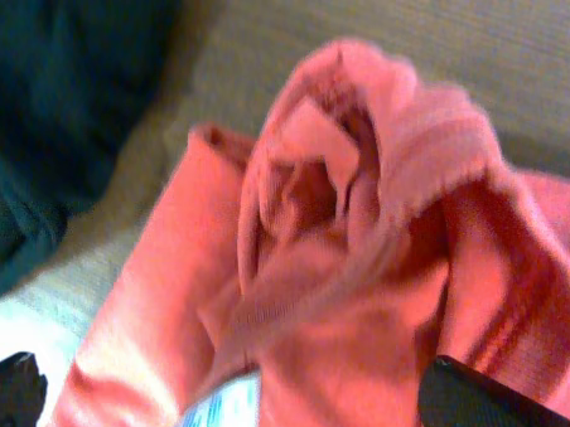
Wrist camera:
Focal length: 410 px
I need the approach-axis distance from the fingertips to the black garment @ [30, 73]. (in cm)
13 centimetres

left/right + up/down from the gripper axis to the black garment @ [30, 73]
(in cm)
9 centimetres left; 6 centimetres up

